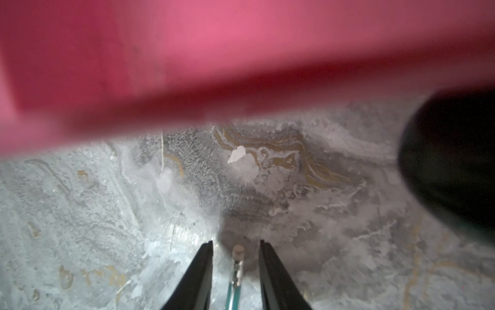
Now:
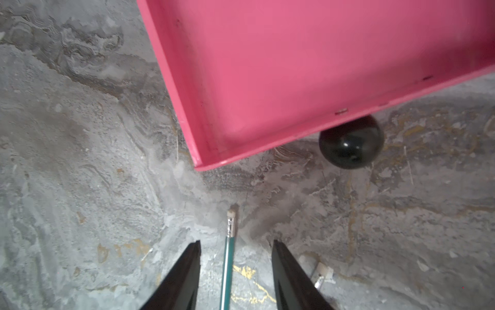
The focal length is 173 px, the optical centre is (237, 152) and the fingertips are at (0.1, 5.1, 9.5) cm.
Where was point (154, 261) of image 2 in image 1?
[133, 296]
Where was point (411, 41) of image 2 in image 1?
out of view
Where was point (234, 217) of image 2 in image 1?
[243, 259]
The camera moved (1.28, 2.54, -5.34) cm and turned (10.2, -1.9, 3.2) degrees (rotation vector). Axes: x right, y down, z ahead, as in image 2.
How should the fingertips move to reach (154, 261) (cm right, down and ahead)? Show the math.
Same point in image 1: (133, 296)
Lens distortion: small
Corrected for the turn = (133, 296) rotated by (-10.2, 1.9, -3.2) degrees = (132, 361)
Shift in y = 361 − 261 = 100 px
Pixels from centre = 361 − 152 = 209 px
Depth = (focal length × move down − pixels from centre × move ahead) / shift = (173 × 2.54 − 209 × (-5.34)) / 100 = (439.42 − (-1116.06)) / 100 = 1555.48 / 100 = 15.6 cm
Right of the camera ≈ -7.5 cm
Down from the camera ≈ 9.1 cm
From the fingertips = (right, down, depth) − fingertips = (-7.5, 9.1, 15.6) − (0.1, 5.1, 9.5) = (-7.6, 4.0, 6.1) cm
Would closing now pinch that exact spot? no
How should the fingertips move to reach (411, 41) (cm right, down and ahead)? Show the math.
Same point in image 1: out of view, so can't triangulate
Depth ≈ 11.1 cm
Right of the camera ≈ 11.2 cm
Down from the camera ≈ -6.7 cm
From the fingertips = (right, down, depth) − fingertips = (11.2, -6.7, 11.1) − (0.1, 5.1, 9.5) = (11.1, -11.8, 1.6) cm
Would closing now pinch that exact spot? no
